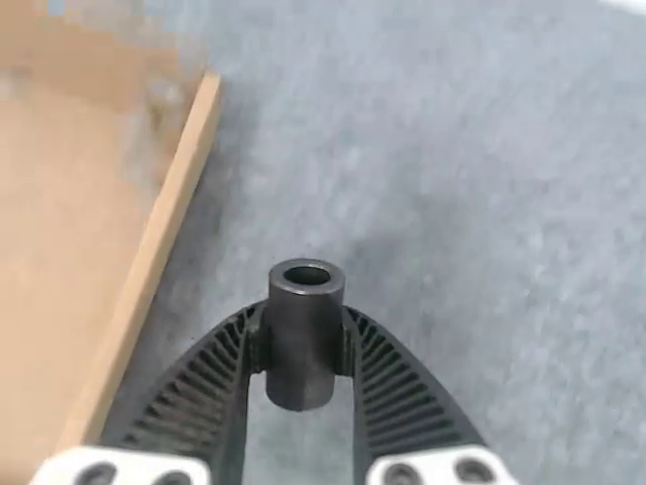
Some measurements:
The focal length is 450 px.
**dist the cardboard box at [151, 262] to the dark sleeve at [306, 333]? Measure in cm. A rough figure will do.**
5 cm.

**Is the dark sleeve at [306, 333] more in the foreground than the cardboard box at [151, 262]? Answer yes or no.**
Yes.

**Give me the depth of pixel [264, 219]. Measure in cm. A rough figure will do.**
20 cm.

